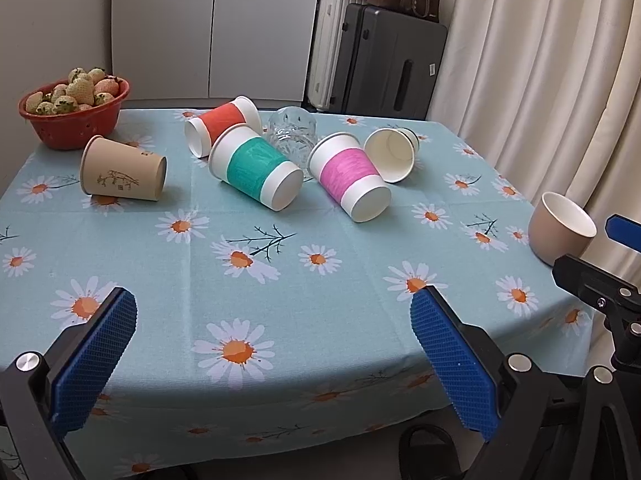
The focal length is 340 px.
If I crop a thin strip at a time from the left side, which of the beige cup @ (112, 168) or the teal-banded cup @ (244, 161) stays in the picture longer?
the teal-banded cup
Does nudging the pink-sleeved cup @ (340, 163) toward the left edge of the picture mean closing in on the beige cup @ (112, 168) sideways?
yes
